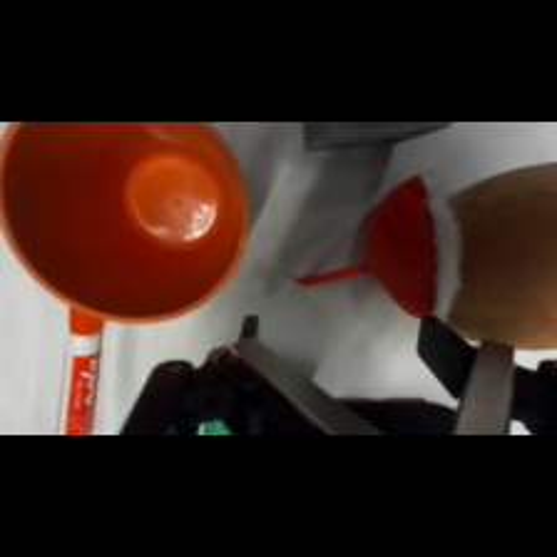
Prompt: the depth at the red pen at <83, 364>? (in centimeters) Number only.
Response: 17.8

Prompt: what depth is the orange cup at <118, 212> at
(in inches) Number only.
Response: 6.3

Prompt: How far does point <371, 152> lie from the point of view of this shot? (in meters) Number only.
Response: 0.178

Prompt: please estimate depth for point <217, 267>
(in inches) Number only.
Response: 4.9

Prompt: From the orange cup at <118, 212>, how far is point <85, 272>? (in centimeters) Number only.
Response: 5.1

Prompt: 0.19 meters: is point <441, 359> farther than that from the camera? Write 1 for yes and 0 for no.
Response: 0

